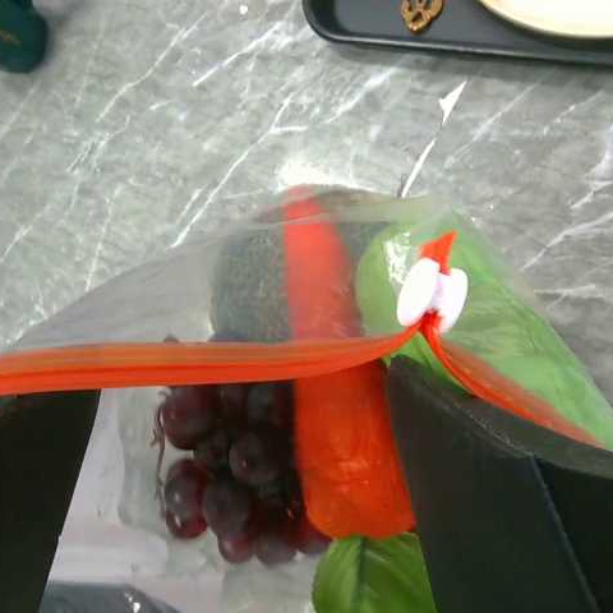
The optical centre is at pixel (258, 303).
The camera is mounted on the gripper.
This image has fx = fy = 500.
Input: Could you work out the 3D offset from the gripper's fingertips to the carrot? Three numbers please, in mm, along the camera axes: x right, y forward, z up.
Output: (36, 11, -40)
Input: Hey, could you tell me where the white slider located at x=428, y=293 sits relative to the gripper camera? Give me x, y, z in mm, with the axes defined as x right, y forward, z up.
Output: (43, 126, 3)
